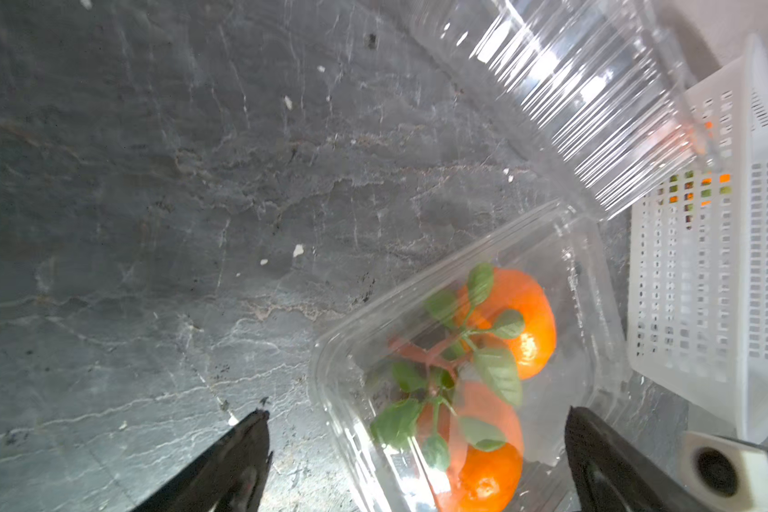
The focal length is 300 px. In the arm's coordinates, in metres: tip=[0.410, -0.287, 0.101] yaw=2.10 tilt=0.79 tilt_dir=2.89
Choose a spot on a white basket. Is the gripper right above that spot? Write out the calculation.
White basket: at (709, 314)
Going straight down, the gripper lands at: (330, 370)
Gap right in the image ≈ 0.319 m
Gap up in the image ≈ 0.014 m
Image right, in the arm's axes = (cos(yaw), sin(yaw)) = (cos(2.10), sin(2.10)) = (-0.505, 0.863)
Image up, in the arm's axes = (-sin(yaw), cos(yaw)) = (-0.863, -0.505)
Move = gap right · image right + gap up · image up = 0.319 · (-0.505, 0.863) + 0.014 · (-0.863, -0.505) = (-0.173, 0.268) m
New position = tip + move = (0.410, -0.287) + (-0.173, 0.268) = (0.237, -0.019) m
Length of the move = √((-0.173)² + 0.268²) = 0.319 m
Lined up (within 0.02 m)? 0.319 ≥ 0.02, so no
